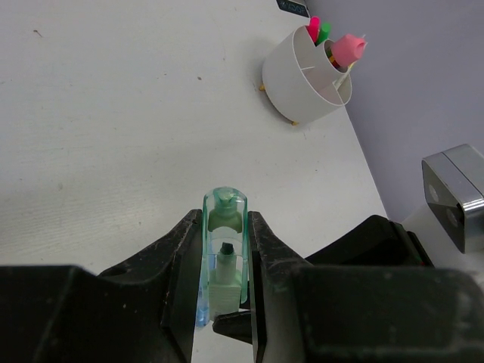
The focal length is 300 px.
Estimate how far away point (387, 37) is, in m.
0.65
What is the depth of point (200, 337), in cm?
34.1
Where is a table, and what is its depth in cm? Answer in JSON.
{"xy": [113, 136], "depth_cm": 34.7}
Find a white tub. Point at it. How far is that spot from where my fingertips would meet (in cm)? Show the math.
Where the fingertips would meet: at (225, 217), depth ≈ 14.9 cm
White tub: at (298, 88), depth ≈ 46.2 cm
Ahead = object depth − fingertip depth = 46.2 − 14.9 = 31.3 cm
Right of the fingertips ≈ 10.2 cm
Down from the fingertips ≈ -16.7 cm
Straight-line distance = √(ahead² + right² + down²) = √(31.3² + 10.2² + (-16.7)²) = 36.9 cm
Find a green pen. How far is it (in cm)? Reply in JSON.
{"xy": [224, 252], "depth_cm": 15.3}
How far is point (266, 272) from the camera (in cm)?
7.4
